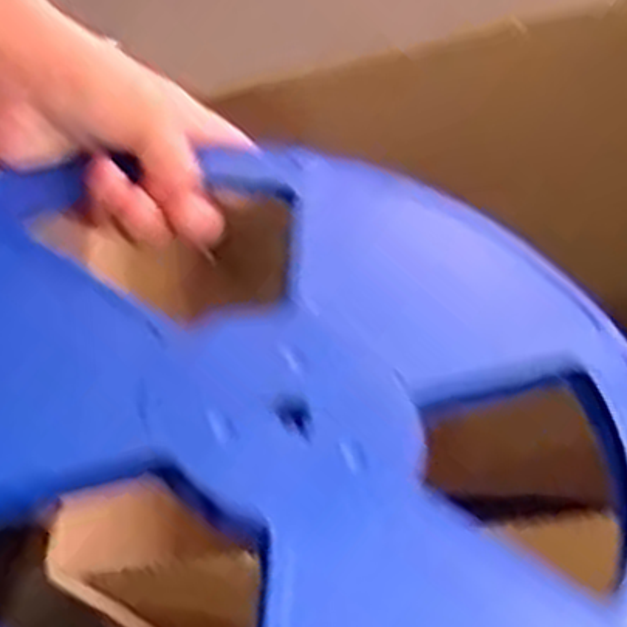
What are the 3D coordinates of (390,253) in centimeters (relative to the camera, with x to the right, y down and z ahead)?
(3.4, -2.6, 54.2)

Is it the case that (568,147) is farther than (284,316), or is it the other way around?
(568,147)

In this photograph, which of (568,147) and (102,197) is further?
(568,147)

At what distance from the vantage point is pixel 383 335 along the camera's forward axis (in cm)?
52.6

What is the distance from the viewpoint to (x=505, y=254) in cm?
54.3

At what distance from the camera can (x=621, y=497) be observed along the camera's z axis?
47.3 cm

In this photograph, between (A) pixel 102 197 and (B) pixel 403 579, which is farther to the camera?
(A) pixel 102 197

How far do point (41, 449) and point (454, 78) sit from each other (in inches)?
32.60

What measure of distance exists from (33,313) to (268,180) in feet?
0.457

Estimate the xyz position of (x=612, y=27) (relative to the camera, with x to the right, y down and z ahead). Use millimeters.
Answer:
(252, -241, 1037)

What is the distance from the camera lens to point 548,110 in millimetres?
1112

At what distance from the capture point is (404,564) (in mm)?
416

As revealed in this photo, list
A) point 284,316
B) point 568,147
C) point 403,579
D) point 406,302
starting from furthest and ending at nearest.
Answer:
1. point 568,147
2. point 406,302
3. point 284,316
4. point 403,579

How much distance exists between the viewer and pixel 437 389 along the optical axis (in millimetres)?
516

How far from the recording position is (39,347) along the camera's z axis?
443mm

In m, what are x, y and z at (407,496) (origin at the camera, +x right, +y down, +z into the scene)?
(0.034, 0.066, 0.436)

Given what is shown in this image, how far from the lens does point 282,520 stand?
0.415 m

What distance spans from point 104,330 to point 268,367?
0.202 feet

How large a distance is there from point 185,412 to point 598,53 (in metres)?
0.730

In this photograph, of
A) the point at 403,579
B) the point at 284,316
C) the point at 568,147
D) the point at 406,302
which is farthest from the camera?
the point at 568,147

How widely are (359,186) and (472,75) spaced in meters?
0.633

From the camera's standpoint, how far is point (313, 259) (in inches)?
21.28

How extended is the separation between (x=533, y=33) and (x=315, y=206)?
0.611m
